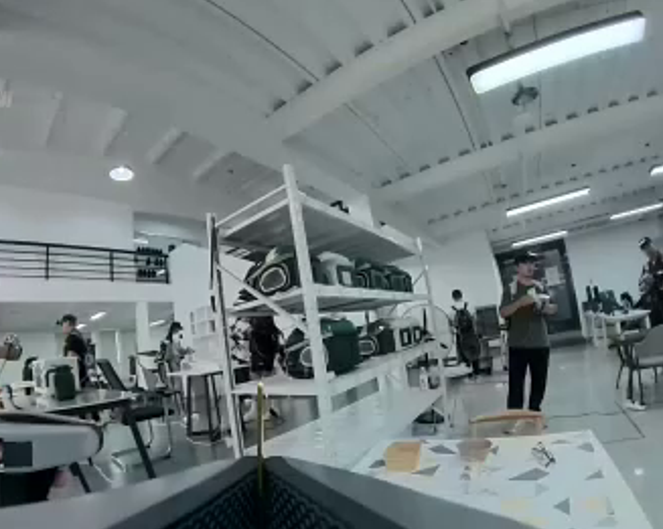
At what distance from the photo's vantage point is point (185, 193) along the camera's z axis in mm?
6514

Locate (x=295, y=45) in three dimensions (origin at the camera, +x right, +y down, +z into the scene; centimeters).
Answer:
(-17.0, -132.7, 168.6)

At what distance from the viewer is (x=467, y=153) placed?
333.2cm

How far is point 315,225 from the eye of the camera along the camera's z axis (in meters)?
1.703

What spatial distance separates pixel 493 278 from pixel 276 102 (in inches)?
194.35

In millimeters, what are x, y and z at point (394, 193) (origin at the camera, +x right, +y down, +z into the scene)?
(776, -872, 3819)

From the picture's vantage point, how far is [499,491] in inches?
24.93

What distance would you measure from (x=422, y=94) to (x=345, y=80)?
2.521 feet

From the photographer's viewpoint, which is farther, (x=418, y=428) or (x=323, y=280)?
(x=418, y=428)

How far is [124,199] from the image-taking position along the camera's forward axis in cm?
576.3

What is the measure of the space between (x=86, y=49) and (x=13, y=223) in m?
5.724

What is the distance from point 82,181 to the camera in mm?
5028

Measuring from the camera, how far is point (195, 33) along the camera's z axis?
141.1cm

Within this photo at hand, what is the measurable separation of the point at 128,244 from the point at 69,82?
6092mm

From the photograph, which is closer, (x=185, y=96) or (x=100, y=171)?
(x=185, y=96)

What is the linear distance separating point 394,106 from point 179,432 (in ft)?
12.822

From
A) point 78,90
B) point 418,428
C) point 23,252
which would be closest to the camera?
point 78,90

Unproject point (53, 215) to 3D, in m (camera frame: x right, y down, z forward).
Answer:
(-5.668, -1.246, 4.821)

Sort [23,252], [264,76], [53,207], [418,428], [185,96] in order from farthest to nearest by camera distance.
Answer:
[53,207] > [23,252] > [418,428] > [264,76] > [185,96]

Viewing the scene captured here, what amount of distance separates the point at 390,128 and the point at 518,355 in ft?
8.284

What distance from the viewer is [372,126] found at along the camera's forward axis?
2650mm

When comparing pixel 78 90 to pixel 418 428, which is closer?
pixel 78 90

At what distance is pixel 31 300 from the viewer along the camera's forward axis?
13.935ft
